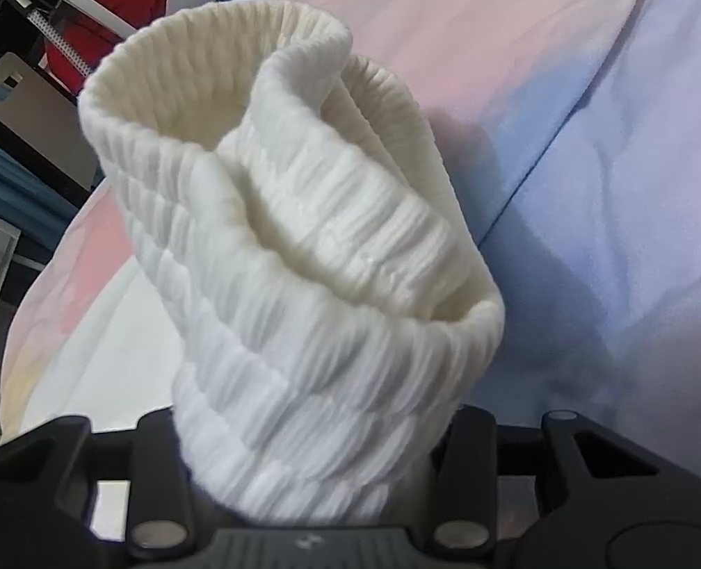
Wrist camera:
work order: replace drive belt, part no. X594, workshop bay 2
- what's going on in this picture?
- a rolled-up piece of white, ribbed fabric stands between the black jaws of a gripper, above soft pastel-colored cloth.
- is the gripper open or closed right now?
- open, around the white fabric
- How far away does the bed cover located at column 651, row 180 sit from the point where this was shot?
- 0.140 metres
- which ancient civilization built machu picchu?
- the inca
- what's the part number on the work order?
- X594
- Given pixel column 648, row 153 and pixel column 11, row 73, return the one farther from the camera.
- pixel column 11, row 73
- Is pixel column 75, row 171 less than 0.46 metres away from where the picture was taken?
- no
